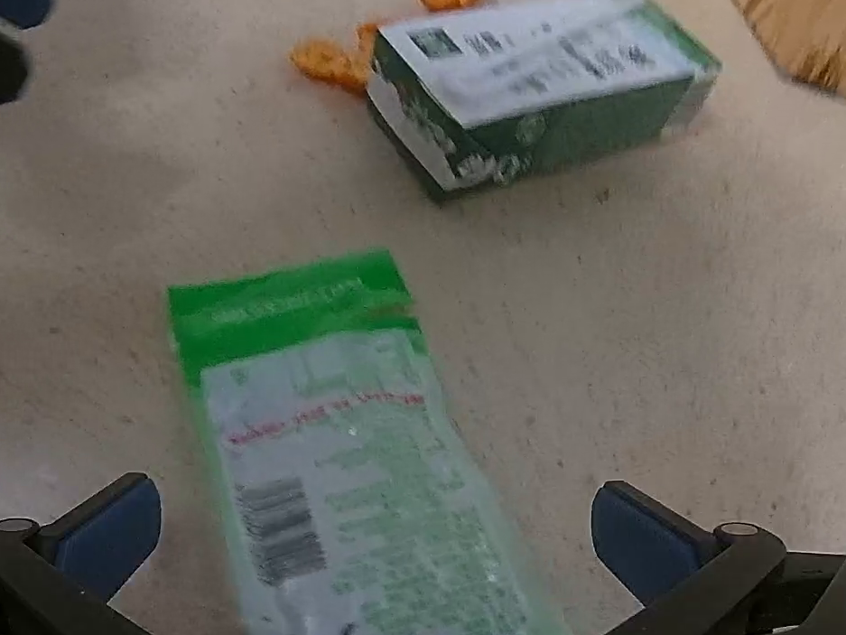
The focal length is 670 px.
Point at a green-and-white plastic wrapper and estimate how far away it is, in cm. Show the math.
Position in the image: (347, 443)
Endpoints: (222, 517), (469, 454)
Span in pixels = sqrt((469 - 222)**2 + (517 - 454)**2) = 255 px
Actual span ~ 6.6 cm
Depth = focal length * actual span / span in pixels = 670 * 6.6 / 255 = 17.3 cm
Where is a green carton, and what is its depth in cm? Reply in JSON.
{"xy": [536, 91], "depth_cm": 19.8}
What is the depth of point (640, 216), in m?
0.233
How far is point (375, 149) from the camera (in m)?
0.230
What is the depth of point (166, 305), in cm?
18.7
